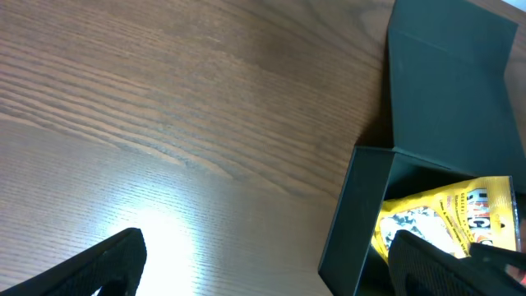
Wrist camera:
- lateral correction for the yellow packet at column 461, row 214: Right
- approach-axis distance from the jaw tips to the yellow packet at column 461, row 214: 17.8 centimetres
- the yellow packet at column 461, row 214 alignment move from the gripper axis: Right: 23.5 centimetres, down: 13.7 centimetres
